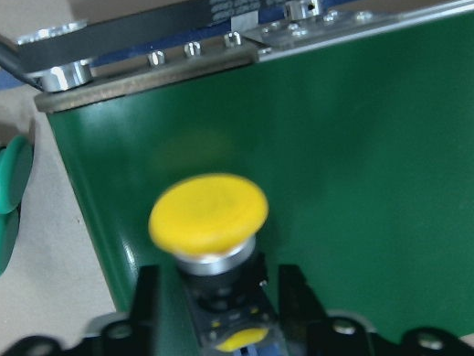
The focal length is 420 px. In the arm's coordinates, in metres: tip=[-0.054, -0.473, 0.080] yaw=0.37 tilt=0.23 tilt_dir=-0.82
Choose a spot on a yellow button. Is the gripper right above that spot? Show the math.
Yellow button: at (209, 213)
Going straight down, the gripper lands at: (216, 289)
Offset right in the picture ≈ -0.004 m
Offset up in the picture ≈ 0.035 m
Picture right, in the arm's axes = (cos(yaw), sin(yaw)) = (cos(0.37), sin(0.37)) = (0.932, 0.362)
Picture up, in the arm's axes = (-sin(yaw), cos(yaw)) = (-0.362, 0.932)
Move = offset right × picture right + offset up × picture up = -0.004 × (0.932, 0.362) + 0.035 × (-0.362, 0.932) = (-0.016, 0.031) m
Goal = tip + move = (-0.054, -0.473) + (-0.016, 0.031) = (-0.070, -0.442) m
Length of the move = √((-0.016)² + 0.031²) = 0.035 m
Lined up (within 0.02 m)? 0.035 ≥ 0.02, so no
